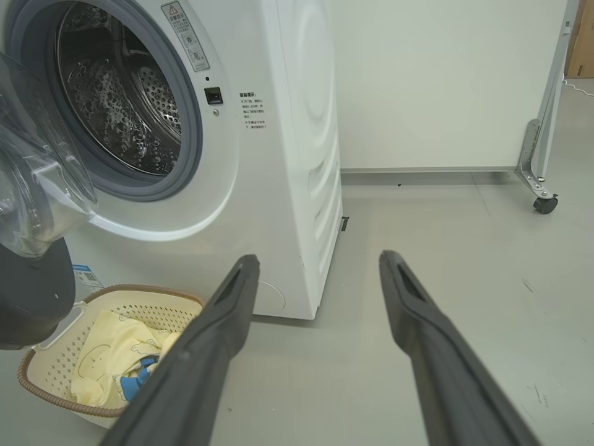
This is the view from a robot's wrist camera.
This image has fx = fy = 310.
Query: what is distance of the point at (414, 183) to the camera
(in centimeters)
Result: 111.6 centimetres
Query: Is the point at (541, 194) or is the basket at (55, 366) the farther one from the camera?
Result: the point at (541, 194)
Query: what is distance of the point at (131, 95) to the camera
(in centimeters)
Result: 63.5 centimetres
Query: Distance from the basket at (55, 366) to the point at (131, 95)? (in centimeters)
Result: 52.3 centimetres
